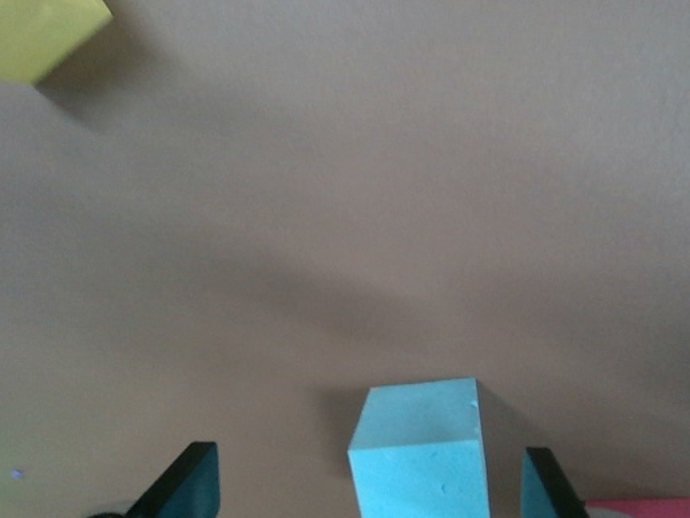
Q: Numbering the items starting from the image's right edge, which gets number 1, the yellow block near 35,4 or the light blue block near 416,449?
A: The light blue block
Q: Sweeping the light blue block near 416,449 closer to the yellow block near 35,4: fingers go on which side of the light blue block near 416,449, right or left, in the camera view?
A: Right
